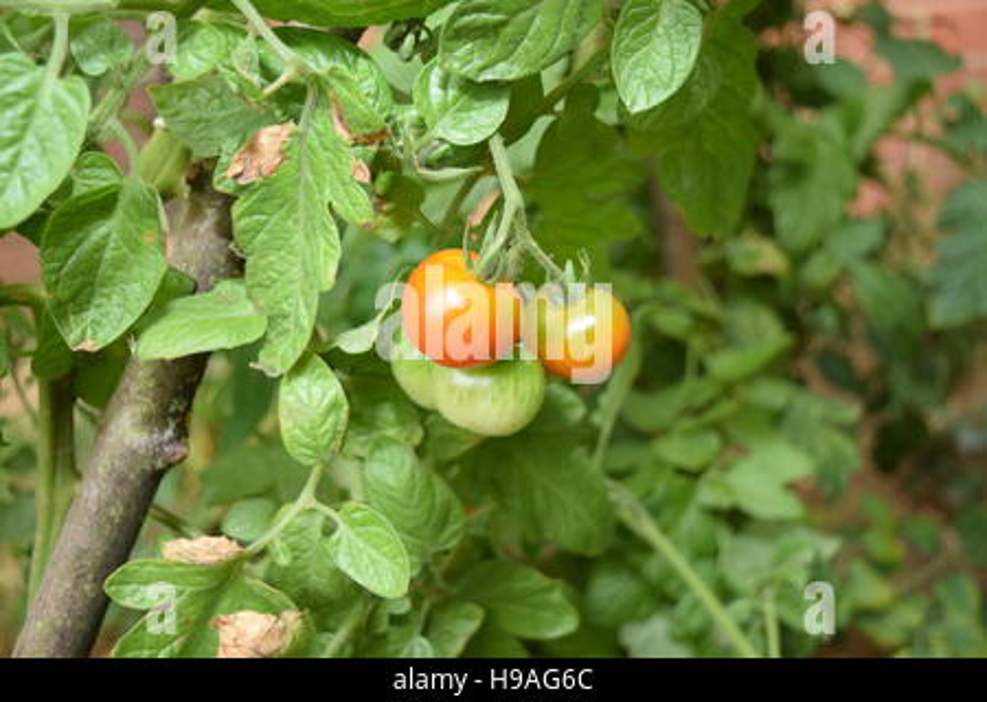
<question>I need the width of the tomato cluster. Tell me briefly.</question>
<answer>The tomato cluster is approximately 7.8 cm in width.</answer>
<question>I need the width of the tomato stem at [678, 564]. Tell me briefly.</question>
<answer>The tomato stem at [678, 564] is approximately 0.9 cm in width.</answer>
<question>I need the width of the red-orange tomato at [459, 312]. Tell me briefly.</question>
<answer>The red-orange tomato at [459, 312] is approximately 4.1 cm in width.</answer>
